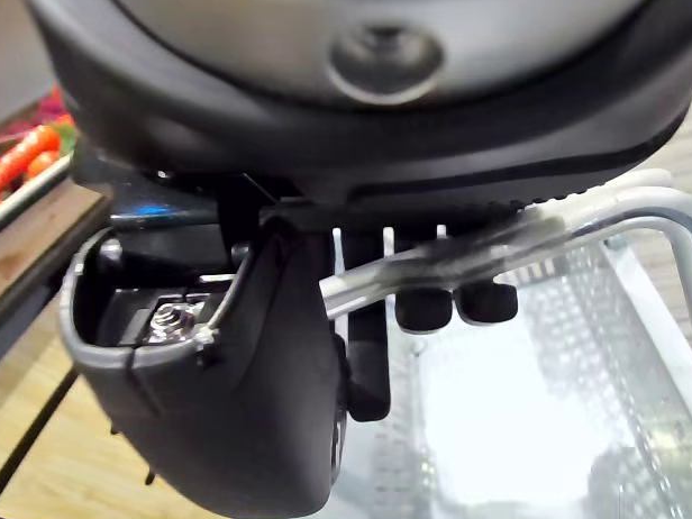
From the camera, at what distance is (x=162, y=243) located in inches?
2.40

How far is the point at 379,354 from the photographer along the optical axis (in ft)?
0.371

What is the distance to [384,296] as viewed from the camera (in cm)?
10.8

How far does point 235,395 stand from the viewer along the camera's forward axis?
52 mm

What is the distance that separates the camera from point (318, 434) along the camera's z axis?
3.06 inches

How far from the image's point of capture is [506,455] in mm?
331

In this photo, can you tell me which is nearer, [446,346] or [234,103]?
[234,103]

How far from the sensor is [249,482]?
2.58 inches

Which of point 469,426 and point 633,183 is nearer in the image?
point 633,183

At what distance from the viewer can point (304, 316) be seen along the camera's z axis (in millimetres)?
73

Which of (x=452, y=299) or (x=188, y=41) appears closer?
(x=188, y=41)

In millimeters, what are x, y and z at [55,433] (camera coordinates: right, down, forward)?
(-363, 217, 425)

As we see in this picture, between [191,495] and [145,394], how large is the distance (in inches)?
1.27

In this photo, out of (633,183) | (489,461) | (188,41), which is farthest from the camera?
(489,461)

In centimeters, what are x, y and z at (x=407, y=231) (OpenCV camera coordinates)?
(2.0, -0.9, 11.0)

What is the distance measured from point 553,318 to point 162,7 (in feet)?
1.472

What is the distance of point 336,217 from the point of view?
7.6 centimetres

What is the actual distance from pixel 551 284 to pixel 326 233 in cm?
40.7

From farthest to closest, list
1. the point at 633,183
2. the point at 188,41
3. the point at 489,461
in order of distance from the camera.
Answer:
1. the point at 489,461
2. the point at 633,183
3. the point at 188,41

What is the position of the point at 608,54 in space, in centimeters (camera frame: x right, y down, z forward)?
(3.4, -2.6, 4.3)

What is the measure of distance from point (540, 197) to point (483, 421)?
0.368 meters

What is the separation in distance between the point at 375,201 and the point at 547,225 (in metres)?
0.064

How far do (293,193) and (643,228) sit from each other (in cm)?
10.5
